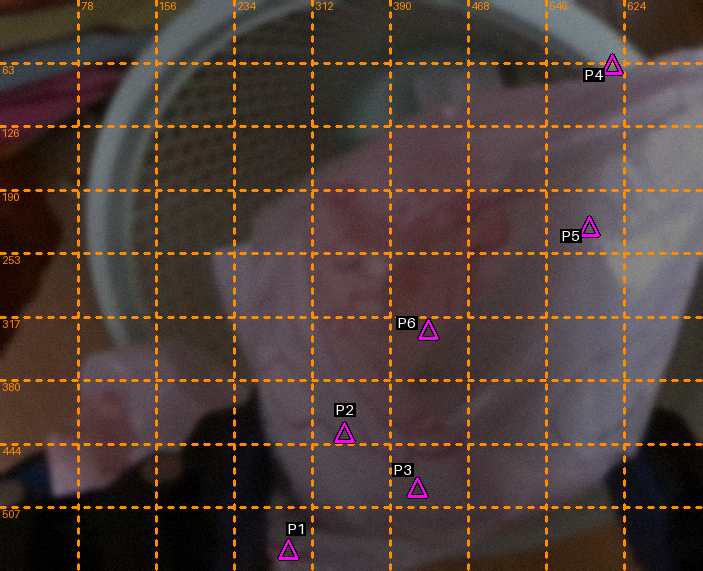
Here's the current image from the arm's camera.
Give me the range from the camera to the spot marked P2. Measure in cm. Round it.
8cm.

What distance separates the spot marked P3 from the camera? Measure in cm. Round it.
I'd estimate 8cm.

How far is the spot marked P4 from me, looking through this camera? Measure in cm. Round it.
Around 13cm.

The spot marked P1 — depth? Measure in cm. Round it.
It's about 11cm away.

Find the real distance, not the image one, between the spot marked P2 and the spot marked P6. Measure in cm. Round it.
Approximately 2cm.

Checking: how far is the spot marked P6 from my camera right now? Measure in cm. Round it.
Approximately 7cm.

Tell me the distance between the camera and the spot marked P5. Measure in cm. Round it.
6cm or so.

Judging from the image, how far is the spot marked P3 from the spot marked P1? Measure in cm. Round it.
Approximately 4cm.

